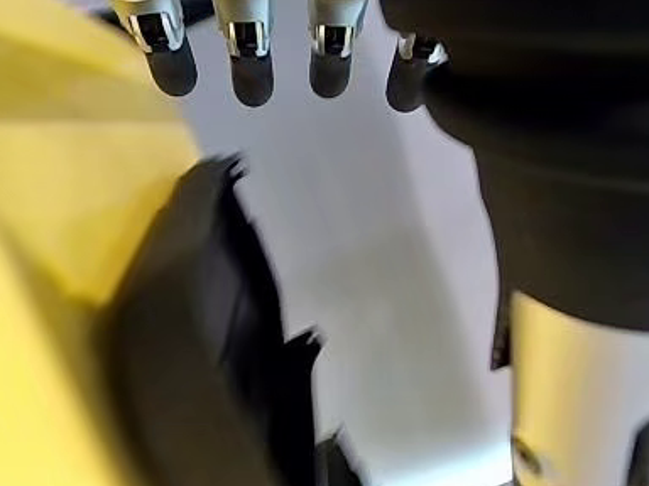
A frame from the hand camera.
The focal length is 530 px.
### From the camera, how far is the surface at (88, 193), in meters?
0.150

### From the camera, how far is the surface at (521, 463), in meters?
0.088

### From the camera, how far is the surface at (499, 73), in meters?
0.060

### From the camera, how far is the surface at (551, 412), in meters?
0.079

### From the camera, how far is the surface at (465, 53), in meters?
0.061

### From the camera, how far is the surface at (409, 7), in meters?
0.062

